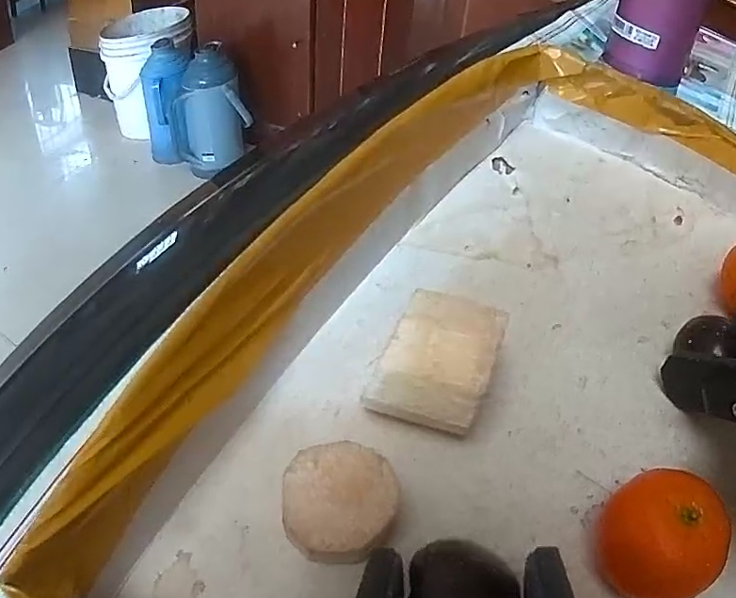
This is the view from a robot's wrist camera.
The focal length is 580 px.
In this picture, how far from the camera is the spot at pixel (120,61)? 152.9 centimeters
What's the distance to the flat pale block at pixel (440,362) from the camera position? 14.2 centimeters
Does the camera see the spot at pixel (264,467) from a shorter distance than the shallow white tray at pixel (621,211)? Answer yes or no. yes
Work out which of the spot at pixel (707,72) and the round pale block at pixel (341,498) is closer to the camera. the round pale block at pixel (341,498)
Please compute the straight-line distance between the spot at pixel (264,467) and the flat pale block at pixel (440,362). 5.5 centimeters
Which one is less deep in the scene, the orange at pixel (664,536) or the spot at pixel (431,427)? the orange at pixel (664,536)
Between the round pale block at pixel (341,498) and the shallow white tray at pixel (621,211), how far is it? 18.2 centimeters
